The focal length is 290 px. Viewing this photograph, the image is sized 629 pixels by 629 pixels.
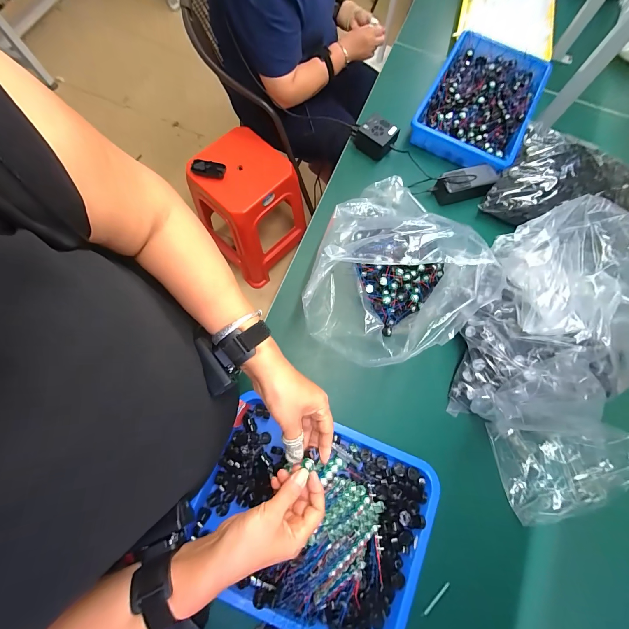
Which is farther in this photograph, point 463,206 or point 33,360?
point 463,206

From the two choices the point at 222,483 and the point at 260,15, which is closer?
the point at 222,483

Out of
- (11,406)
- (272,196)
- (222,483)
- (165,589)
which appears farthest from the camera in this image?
(272,196)

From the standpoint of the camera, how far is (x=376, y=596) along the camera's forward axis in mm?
455

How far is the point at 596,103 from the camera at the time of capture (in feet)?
2.63

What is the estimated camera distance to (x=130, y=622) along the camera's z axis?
26.0 cm

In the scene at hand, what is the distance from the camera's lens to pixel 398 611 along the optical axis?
0.45m

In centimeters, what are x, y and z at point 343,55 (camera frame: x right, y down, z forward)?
(8.8, -78.4, 88.7)

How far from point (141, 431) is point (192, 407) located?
7.6 cm

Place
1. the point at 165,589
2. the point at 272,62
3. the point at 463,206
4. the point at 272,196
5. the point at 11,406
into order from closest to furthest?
the point at 11,406, the point at 165,589, the point at 463,206, the point at 272,62, the point at 272,196

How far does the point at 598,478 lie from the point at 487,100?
84.1 centimetres

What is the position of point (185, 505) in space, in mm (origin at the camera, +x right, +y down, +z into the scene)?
(-144, 212, 326)

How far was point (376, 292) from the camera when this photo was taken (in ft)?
1.84

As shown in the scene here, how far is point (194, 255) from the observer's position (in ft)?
0.99

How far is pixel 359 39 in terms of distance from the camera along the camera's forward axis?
0.87 meters

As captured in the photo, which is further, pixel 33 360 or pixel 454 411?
pixel 454 411

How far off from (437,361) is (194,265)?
49.3 centimetres

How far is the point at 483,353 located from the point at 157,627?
1.808 ft

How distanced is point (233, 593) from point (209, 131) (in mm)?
2062

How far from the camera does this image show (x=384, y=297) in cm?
55.3

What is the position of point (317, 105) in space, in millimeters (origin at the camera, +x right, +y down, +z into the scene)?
(10, -674, 947)

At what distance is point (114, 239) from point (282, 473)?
12.24 inches

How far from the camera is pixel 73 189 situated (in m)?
0.20
